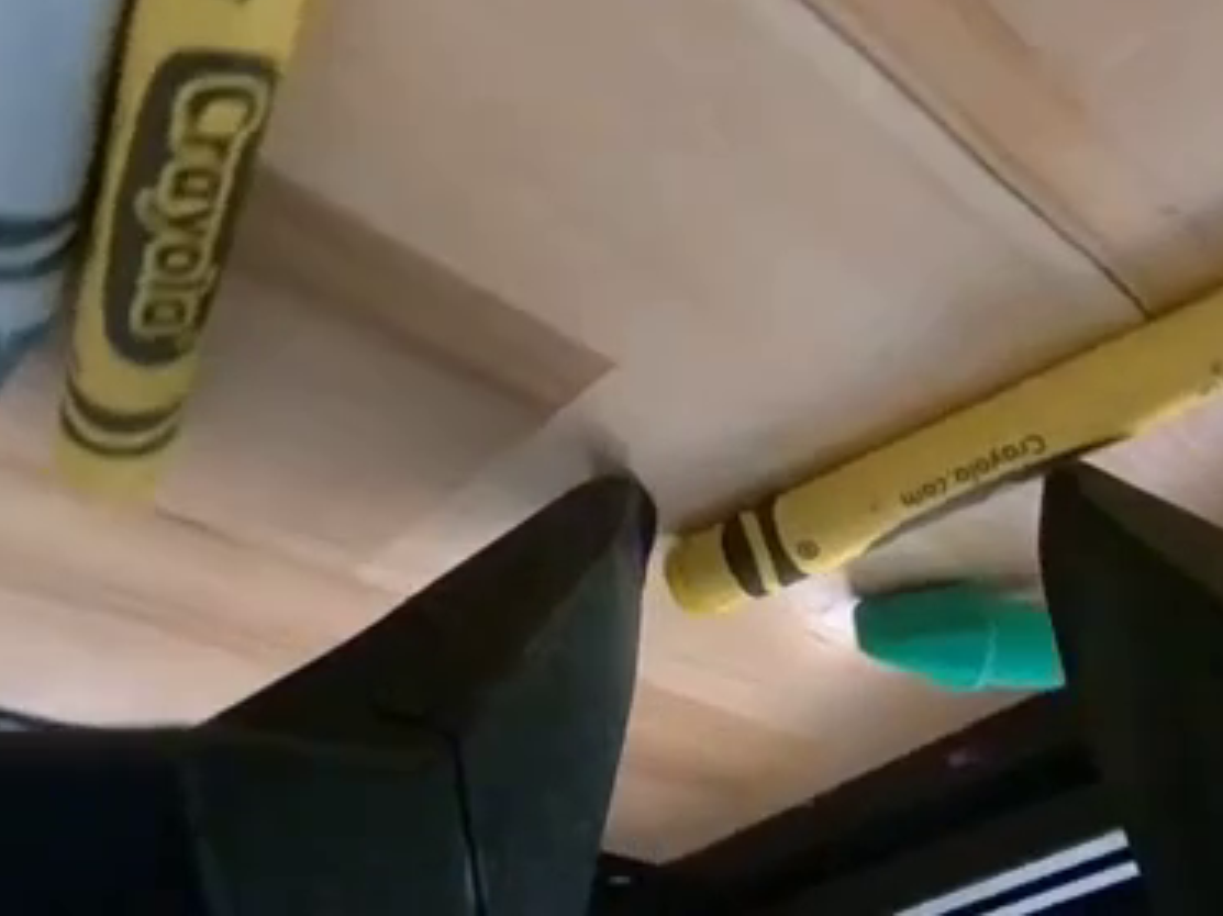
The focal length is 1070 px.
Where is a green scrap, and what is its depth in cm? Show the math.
Position in the image: (951, 637)
Edge pixels: (959, 581), (959, 690)
Size in the image = 690 - 581 = 109 px
Real size: about 1.2 cm
Distance from the camera = focal length * real size / size in the image = 1070 * 1.2 / 109 = 11.8 cm
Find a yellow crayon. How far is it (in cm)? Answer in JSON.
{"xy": [1152, 383], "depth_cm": 8.9}
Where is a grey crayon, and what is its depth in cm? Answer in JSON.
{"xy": [11, 28], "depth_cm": 5.8}
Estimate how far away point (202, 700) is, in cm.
11.8
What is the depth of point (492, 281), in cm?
7.9
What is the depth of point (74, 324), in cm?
7.8
